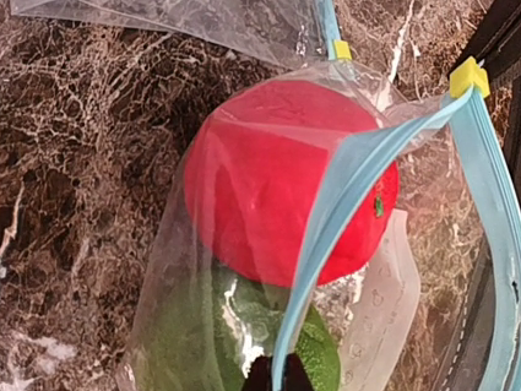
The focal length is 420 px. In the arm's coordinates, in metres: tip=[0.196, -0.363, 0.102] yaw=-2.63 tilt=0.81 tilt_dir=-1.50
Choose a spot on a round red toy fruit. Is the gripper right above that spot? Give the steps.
Round red toy fruit: at (260, 153)
Where the gripper would land: (234, 350)
Gap right in the image ≈ 0.002 m
Gap up in the image ≈ 0.061 m
Image right, in the arm's axes = (cos(yaw), sin(yaw)) = (cos(-2.63), sin(-2.63)) = (-0.872, -0.490)
Image up, in the arm's axes = (-sin(yaw), cos(yaw)) = (0.490, -0.872)
Move = gap right * image right + gap up * image up = 0.002 * (-0.872, -0.490) + 0.061 * (0.490, -0.872) = (0.028, -0.054) m
Target = tip + move = (0.196, -0.363) + (0.028, -0.054) = (0.224, -0.417) m
Length of the move = sqrt(0.028^2 + (-0.054)^2) = 0.061 m
Lined up (within 0.02 m)? 0.061 >= 0.02, so no
